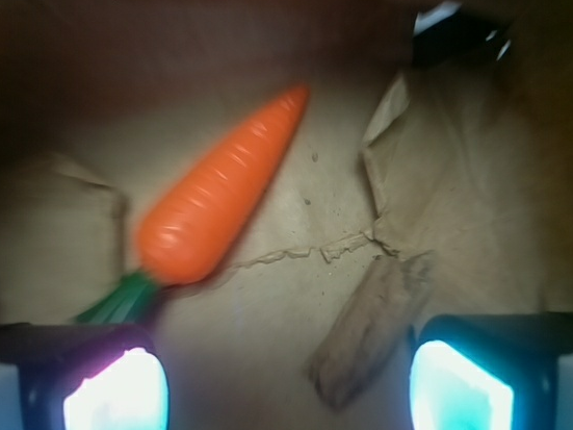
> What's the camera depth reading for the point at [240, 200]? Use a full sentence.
The depth of the point at [240, 200] is 12 cm.
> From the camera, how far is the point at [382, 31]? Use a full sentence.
From the viewpoint of this photo, the point at [382, 31] is 15 cm away.
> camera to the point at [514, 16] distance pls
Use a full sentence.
Looking through the camera, the point at [514, 16] is about 10 cm away.
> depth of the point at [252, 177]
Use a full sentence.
The z-distance from the camera to the point at [252, 177] is 13 cm.
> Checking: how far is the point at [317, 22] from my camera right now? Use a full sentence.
Along the camera's viewing axis, the point at [317, 22] is 14 cm out.
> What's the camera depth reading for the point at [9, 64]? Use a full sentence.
The range from the camera to the point at [9, 64] is 10 cm.
